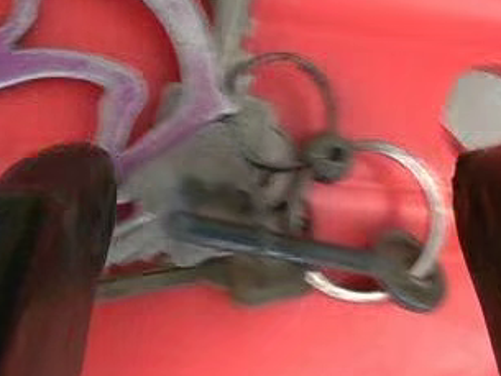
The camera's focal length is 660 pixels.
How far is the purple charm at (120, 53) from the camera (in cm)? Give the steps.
Actual span ≈ 4.4 cm
Edges: (13, 1), (232, 108)
Apparent span = √((232 - 13)² + (108 - 1)²) = 244 px
Depth = focal length × actual span / apparent span = 660 × 4.4 / 244 = 11.9 cm
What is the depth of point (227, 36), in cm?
12.1
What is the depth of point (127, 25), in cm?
12.8
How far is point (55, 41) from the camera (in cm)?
12.3
